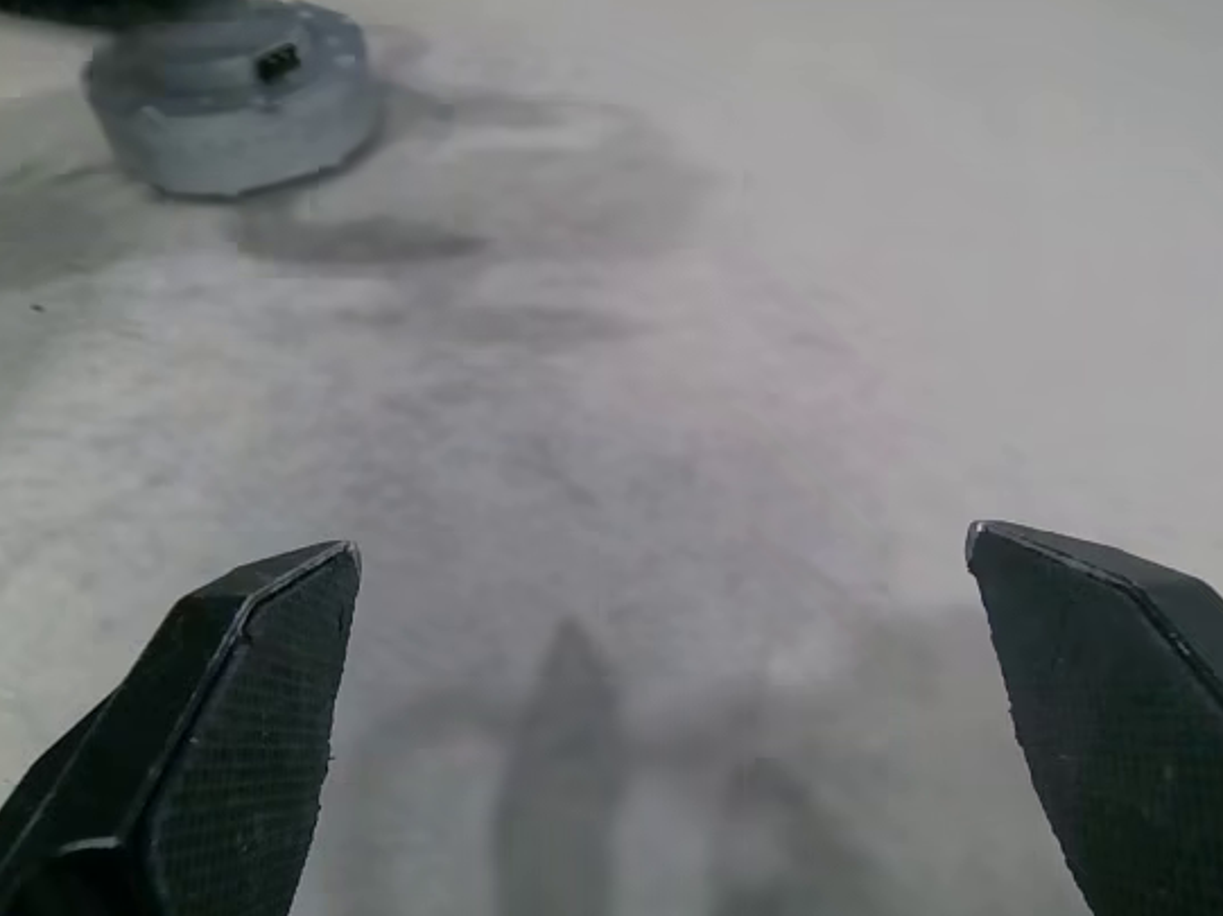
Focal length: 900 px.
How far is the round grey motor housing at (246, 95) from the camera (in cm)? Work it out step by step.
True size ≈ 8.5 cm
Opposite edges: (104, 135), (367, 61)
Size in the image = sqrt((367 - 104)^2 + (135 - 61)^2) = 273 px
Distance = focal length * true size / size in the image = 900 * 8.5 / 273 = 28.0 cm
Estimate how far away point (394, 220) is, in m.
0.275
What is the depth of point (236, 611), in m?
0.075
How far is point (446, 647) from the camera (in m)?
0.168
